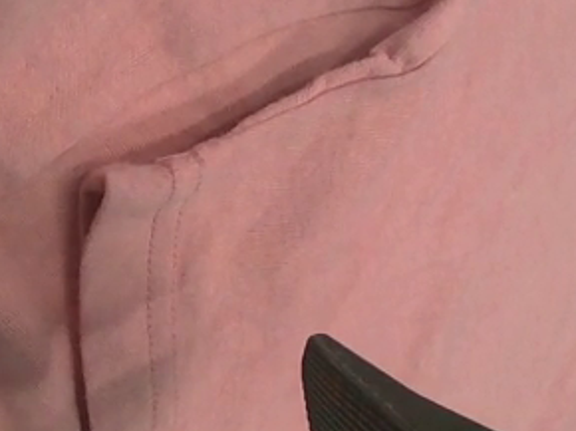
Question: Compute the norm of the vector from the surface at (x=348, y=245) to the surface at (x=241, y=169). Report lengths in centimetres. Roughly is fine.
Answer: Straight line: 6 cm.

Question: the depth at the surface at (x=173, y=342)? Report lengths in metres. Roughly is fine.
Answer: 0.18 m from the camera.

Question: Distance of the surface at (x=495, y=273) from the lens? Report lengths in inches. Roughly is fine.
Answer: 11 in, roughly.

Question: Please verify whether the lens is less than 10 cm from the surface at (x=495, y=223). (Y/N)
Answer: N

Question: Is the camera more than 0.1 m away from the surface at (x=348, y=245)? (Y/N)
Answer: Y

